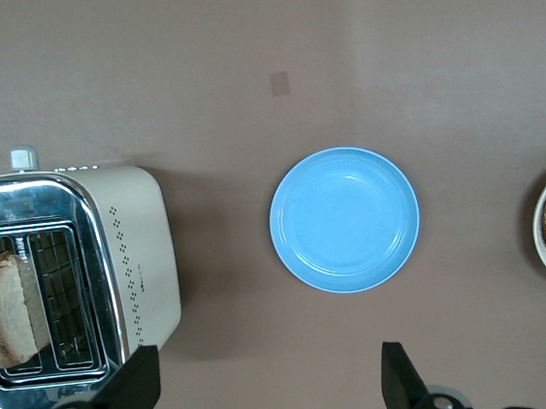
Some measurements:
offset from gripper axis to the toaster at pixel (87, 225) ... Left by 0.184m, then up by 0.031m.
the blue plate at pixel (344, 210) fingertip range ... 0.361m.
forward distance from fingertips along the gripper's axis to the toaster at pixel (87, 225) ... 0.185m.
